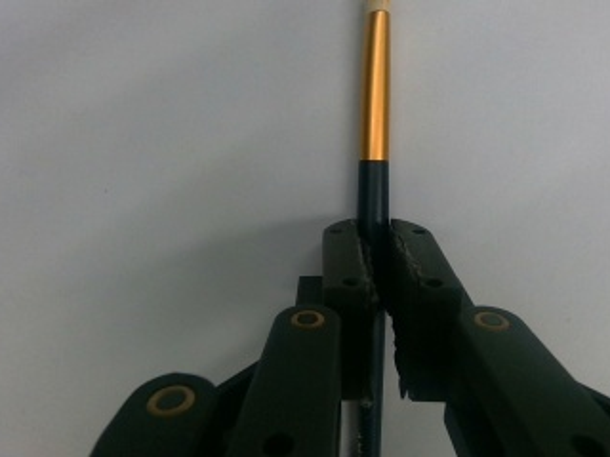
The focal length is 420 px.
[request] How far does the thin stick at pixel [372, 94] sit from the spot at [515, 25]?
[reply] ~0.044 m.
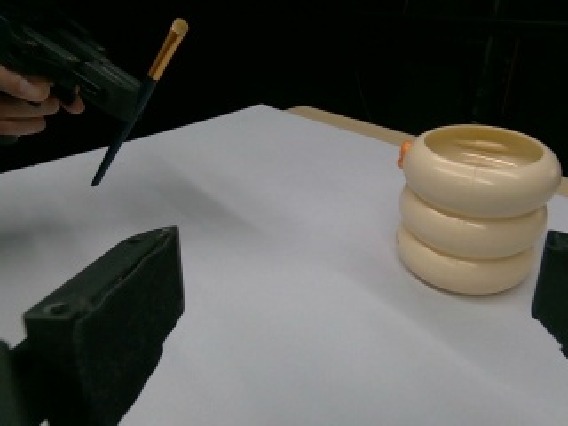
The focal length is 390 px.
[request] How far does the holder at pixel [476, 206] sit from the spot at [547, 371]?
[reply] ~0.103 m.
